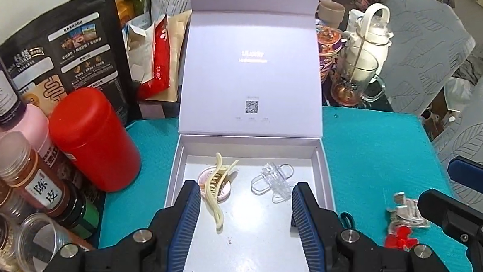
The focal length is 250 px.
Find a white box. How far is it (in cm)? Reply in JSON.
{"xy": [252, 47], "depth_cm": 40.7}
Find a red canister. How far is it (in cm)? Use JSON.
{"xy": [87, 129], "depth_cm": 27.9}
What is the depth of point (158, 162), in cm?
41.0
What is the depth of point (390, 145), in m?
0.431
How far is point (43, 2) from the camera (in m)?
0.328
